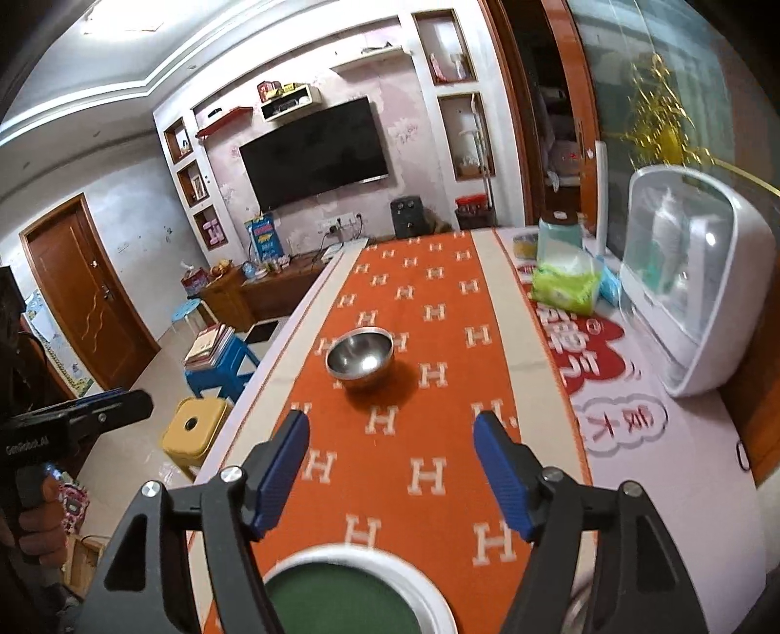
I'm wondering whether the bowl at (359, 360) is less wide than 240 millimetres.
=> yes
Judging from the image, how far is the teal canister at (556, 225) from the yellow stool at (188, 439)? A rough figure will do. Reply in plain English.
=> About 1301 millimetres apart.
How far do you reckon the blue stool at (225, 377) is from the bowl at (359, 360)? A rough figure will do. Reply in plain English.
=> It's about 978 millimetres.
